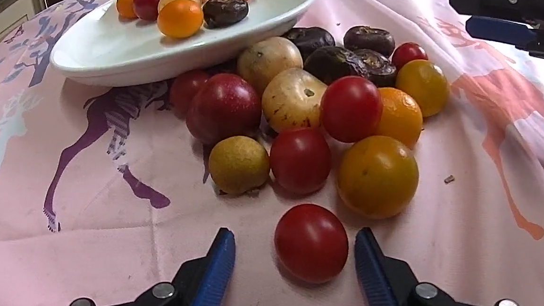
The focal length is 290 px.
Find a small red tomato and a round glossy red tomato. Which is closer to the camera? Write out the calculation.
Small red tomato: pixel (310, 237), depth ≈ 10.3 cm
Round glossy red tomato: pixel (299, 152), depth ≈ 12.8 cm
Depths: 10.3 < 12.8
Closer to the camera: small red tomato
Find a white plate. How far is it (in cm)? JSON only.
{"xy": [105, 49], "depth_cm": 22.2}
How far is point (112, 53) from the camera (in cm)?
21.7
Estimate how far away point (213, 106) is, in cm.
13.5
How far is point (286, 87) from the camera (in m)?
0.144
